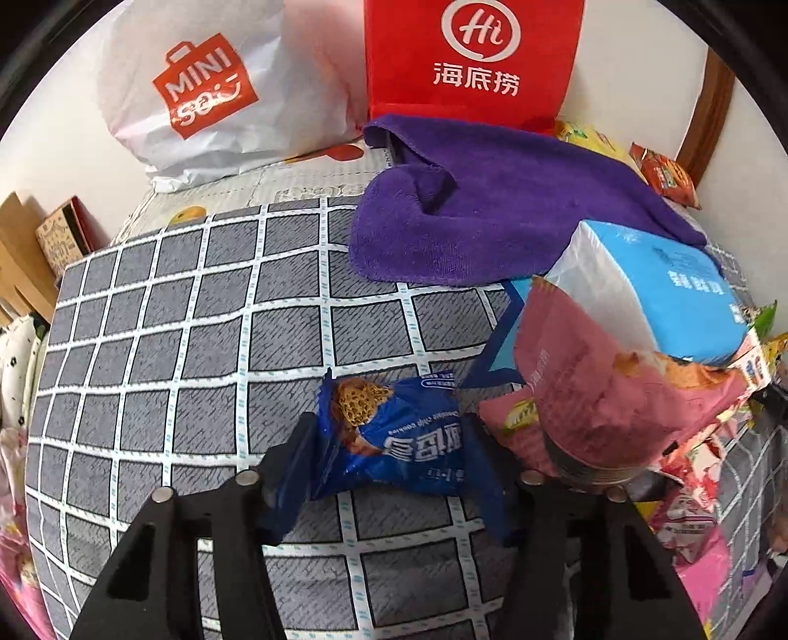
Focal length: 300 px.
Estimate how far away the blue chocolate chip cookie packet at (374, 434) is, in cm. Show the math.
Real size ≈ 5.2 cm
Edges: (318, 434), (460, 434)
Size in the image = 460 - 318 = 142 px
Distance = focal length * real size / size in the image = 300 * 5.2 / 142 = 11.0 cm
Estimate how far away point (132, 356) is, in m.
0.134
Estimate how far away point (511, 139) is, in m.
0.259
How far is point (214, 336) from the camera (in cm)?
14.2
